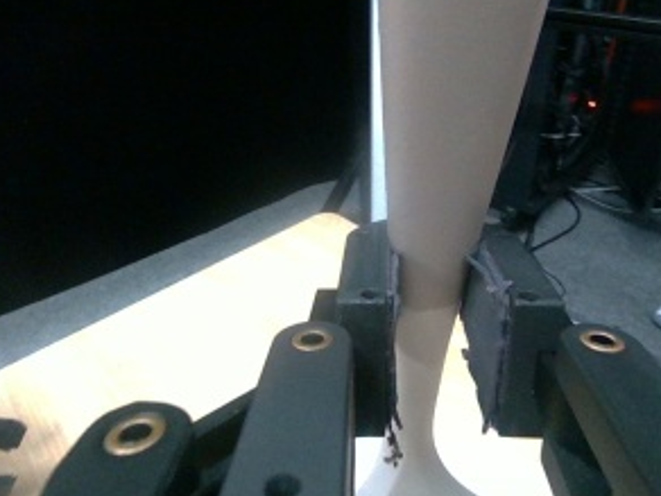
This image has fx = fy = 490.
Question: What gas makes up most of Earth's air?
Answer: Nitrogen makes up most of Earth's air.

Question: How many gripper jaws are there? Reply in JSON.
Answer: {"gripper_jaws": 2}

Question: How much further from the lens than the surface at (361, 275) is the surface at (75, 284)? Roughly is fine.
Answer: 1.4 m

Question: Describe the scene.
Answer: A black robotic gripper is positioned around a smooth, pale upright object that flares out at its base. Below is a brightly lit, light wooden surface, with a grey floor beyond it. The background is dark, with cables and a small red light on the right.

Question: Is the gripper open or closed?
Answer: The gripper is closed around a pale, upright object.

